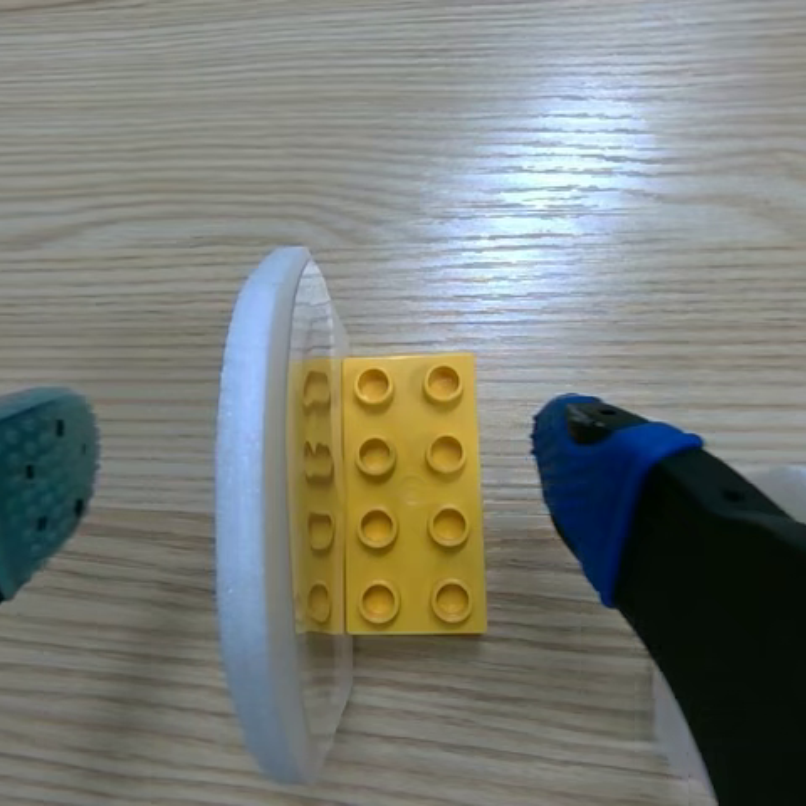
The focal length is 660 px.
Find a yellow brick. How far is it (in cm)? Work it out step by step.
Pixel: (412, 477)
Opposite edges: (405, 356), (417, 631)
Span in pixels = √((417 − 405)² + (631 − 356)²) = 275 px
Physical span ≈ 6.4 cm
Depth = focal length × physical span / span in pixels = 660 × 6.4 / 275 = 15.4 cm
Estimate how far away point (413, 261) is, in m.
0.19
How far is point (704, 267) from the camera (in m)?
0.18
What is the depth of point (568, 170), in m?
0.19
